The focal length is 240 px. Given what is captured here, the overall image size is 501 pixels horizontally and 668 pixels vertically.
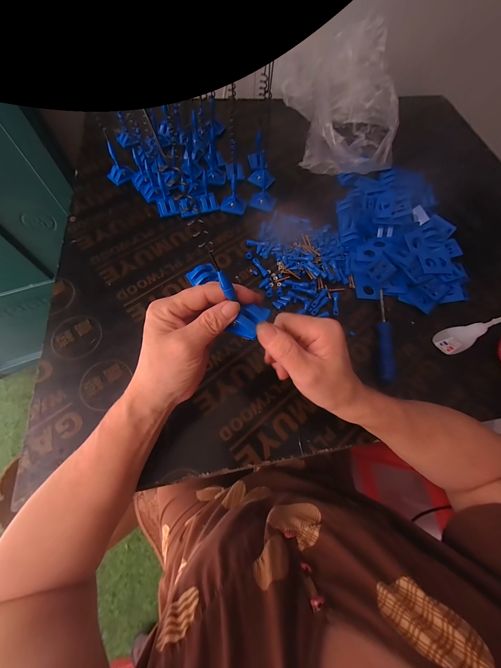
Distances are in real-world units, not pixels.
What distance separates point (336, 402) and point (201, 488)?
0.383 m

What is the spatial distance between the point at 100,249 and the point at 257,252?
25.2cm

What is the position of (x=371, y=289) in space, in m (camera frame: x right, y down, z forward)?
(0.192, -0.071, 0.386)

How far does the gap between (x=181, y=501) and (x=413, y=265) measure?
1.855 ft

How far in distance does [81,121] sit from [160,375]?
2.132ft

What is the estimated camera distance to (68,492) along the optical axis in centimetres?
20.2

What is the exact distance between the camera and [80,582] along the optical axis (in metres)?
0.216

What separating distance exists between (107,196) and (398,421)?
1.841ft

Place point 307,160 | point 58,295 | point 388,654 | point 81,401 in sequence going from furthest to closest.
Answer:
point 307,160, point 58,295, point 81,401, point 388,654

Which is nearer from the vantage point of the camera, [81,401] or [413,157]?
[81,401]

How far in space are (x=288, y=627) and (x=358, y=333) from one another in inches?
11.99

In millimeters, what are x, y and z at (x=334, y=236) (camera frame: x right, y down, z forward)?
(147, -170, 422)

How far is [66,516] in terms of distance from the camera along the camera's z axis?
0.649 ft

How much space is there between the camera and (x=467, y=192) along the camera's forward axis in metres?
0.460

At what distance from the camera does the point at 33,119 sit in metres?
0.462

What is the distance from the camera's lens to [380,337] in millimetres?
343

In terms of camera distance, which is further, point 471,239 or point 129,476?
point 471,239

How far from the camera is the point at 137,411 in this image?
202 mm

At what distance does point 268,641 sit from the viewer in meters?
0.159

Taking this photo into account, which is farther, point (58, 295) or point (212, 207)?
point (212, 207)

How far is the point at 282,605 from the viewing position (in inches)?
7.01

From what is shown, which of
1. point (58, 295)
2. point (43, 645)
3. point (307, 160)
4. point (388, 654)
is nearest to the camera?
point (388, 654)

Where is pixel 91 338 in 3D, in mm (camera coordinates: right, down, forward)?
(-214, 7, 327)
